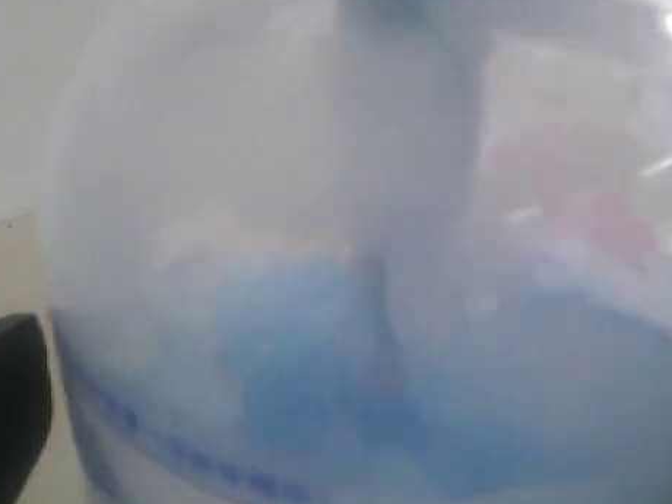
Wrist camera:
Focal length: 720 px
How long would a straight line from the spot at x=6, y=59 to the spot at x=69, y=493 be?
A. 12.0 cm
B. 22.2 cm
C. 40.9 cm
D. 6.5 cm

B

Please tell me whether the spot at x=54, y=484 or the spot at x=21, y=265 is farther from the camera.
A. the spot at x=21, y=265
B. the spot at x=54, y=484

A

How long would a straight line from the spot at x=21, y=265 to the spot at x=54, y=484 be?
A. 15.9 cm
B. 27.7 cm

A

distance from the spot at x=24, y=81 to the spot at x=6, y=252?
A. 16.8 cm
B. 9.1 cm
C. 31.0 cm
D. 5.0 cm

B

